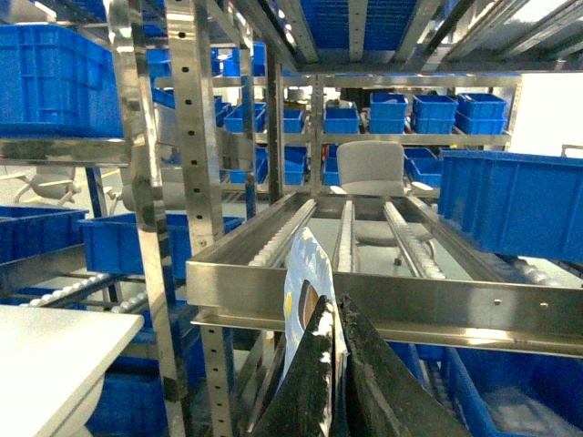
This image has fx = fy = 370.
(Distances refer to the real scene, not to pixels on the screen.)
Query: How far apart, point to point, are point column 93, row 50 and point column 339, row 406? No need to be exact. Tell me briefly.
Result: Estimated: 31 inches.
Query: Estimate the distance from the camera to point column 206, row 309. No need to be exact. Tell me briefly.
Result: I'd estimate 24 inches.
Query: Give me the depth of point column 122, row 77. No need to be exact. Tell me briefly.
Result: Its depth is about 22 inches.
